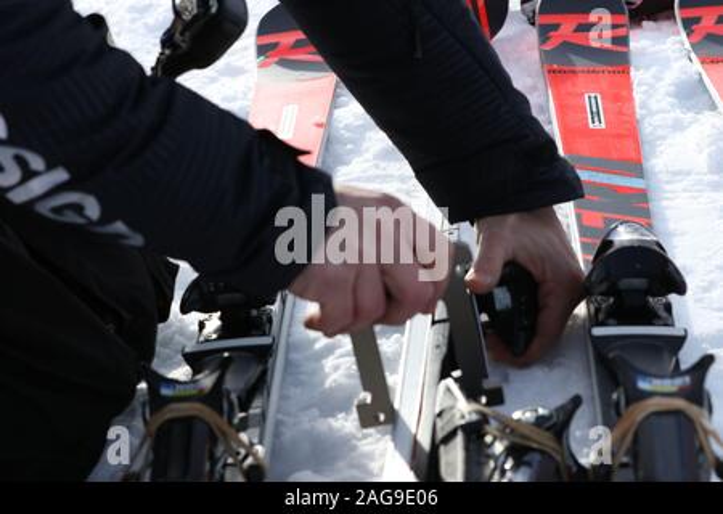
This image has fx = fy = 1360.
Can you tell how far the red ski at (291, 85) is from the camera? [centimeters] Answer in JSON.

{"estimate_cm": 168}

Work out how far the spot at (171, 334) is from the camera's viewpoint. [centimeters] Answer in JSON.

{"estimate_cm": 124}

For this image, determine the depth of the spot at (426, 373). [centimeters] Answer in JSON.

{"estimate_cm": 110}

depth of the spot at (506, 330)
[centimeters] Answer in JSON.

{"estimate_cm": 110}

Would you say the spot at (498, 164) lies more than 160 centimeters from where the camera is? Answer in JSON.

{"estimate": false}

